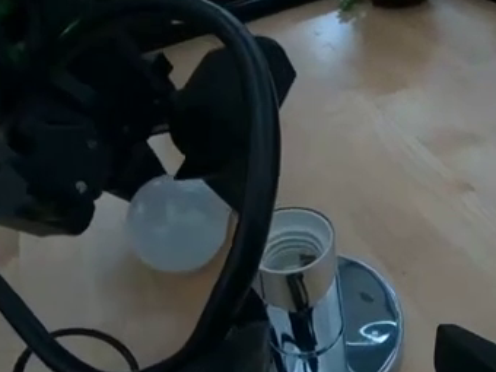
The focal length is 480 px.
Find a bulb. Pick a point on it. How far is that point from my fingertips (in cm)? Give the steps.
Where the fingertips would meet: pixel (353, 336), depth ~ 10.9 cm
Bulb: pixel (177, 210), depth ~ 27.3 cm
Forward = object depth - fingertip depth = 27.3 - 10.9 = 16.4 cm
Right of the fingertips ~ -8.6 cm
Down from the fingertips ~ -4.4 cm
Distance = sqrt(forward**2 + right**2 + down**2) = sqrt(16.4**2 + (-8.6)**2 + (-4.4)**2) = 19.0 cm
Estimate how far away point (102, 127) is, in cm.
21.3
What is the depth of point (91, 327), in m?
0.28
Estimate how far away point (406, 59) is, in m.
0.46
